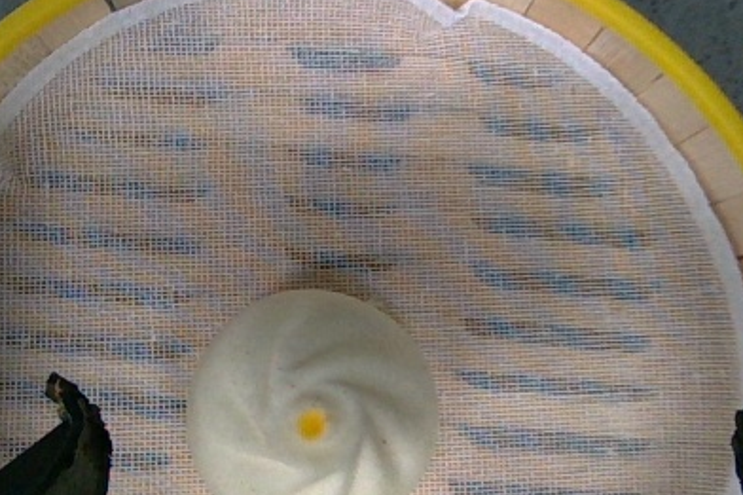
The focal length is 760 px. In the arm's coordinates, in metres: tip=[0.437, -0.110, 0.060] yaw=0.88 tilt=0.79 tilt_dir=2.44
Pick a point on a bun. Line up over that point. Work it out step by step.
Bun: at (311, 440)
Going straight down, the gripper lands at: (387, 437)
Gap right in the image: about -0.015 m
Gap up in the image: about -0.001 m
Image right, in the arm's axes = (cos(yaw), sin(yaw)) = (cos(0.88), sin(0.88)) = (0.637, 0.771)
Image up, in the arm's axes = (-sin(yaw), cos(yaw)) = (-0.771, 0.637)
Move = gap right * image right + gap up * image up = -0.015 * (0.637, 0.771) + (-0.001) * (-0.771, 0.637) = (-0.009, -0.012) m
Target = tip + move = (0.437, -0.110) + (-0.009, -0.012) = (0.428, -0.122) m
Length of the move = sqrt((-0.009)^2 + (-0.012)^2) = 0.015 m
Lined up before moving (within 0.02 m)? 0.015 < 0.02, so yes
